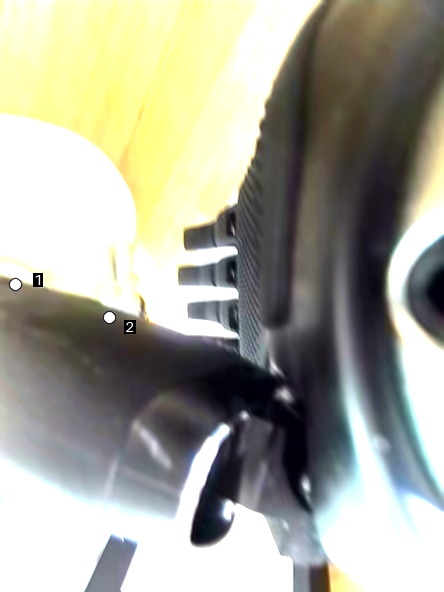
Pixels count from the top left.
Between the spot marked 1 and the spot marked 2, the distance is four centimetres.
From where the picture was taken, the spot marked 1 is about nine centimetres away.
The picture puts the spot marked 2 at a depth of eight centimetres.
